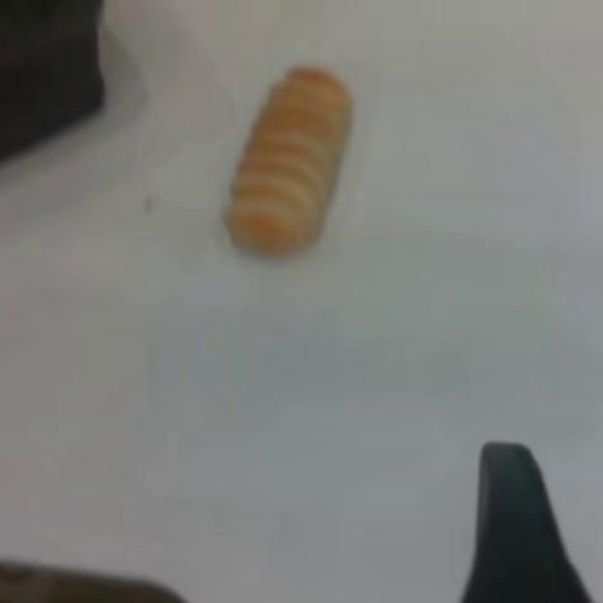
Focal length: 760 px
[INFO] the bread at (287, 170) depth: 49.8 centimeters
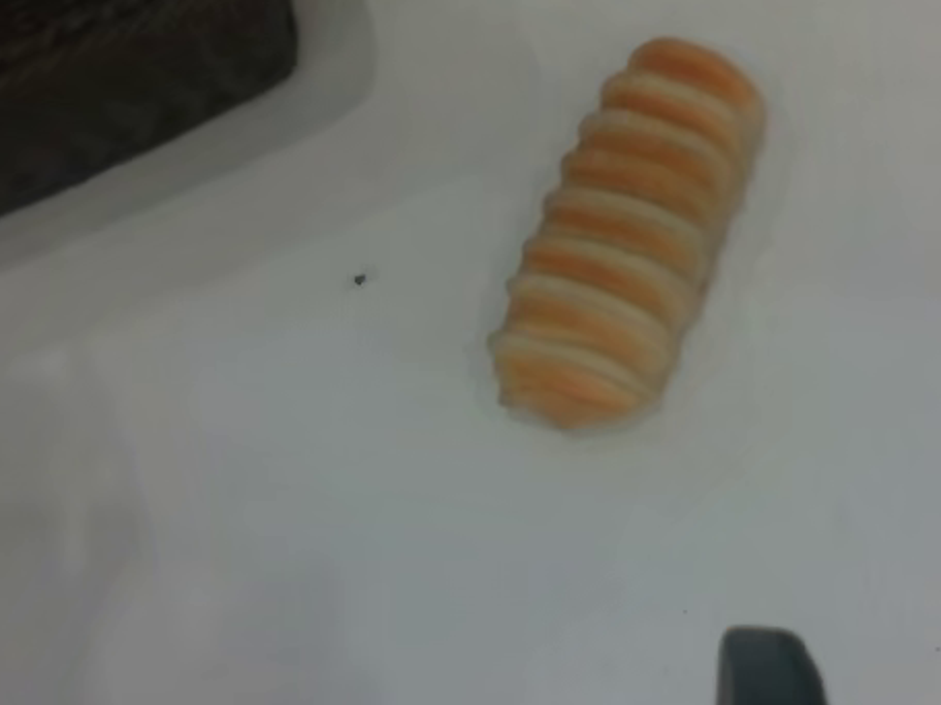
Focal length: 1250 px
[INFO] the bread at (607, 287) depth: 42.3 centimeters
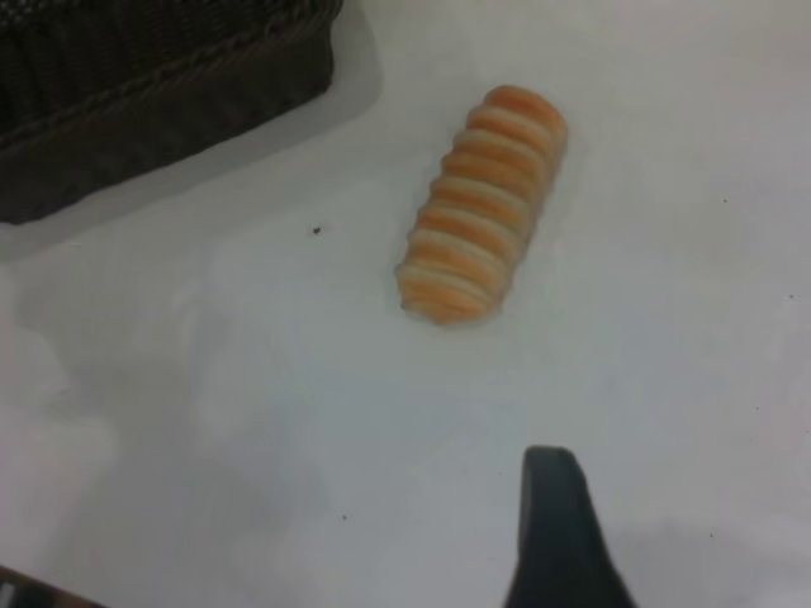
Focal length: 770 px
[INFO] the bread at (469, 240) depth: 42.2 centimeters
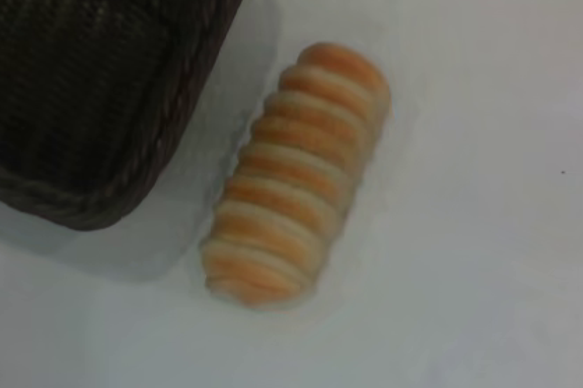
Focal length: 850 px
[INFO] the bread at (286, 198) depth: 42.2 centimeters
